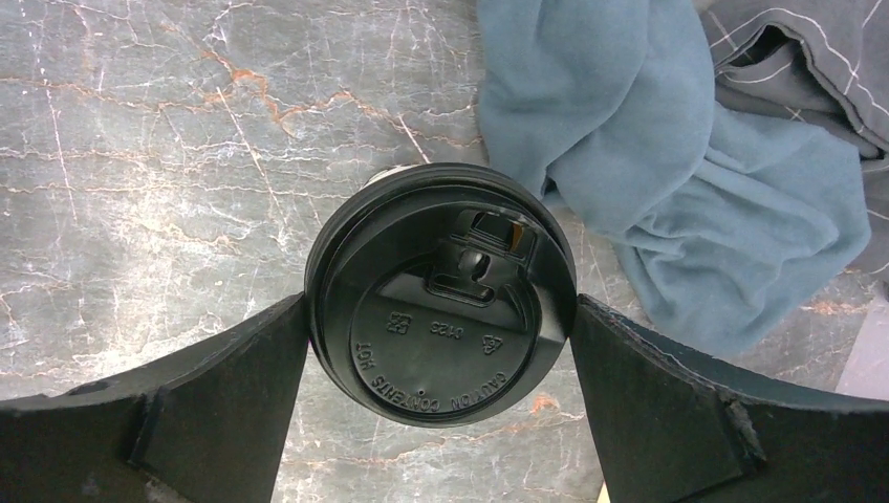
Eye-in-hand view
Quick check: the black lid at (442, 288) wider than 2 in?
Yes

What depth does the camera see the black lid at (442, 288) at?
~0.134 m

